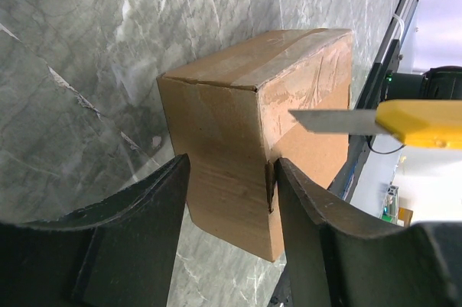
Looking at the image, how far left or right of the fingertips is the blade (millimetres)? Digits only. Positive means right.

32

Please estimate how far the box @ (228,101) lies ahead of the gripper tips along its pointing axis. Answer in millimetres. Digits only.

8

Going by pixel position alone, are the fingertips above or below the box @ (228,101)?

below

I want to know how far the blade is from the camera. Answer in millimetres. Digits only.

100

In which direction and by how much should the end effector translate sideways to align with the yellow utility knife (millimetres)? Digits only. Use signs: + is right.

59

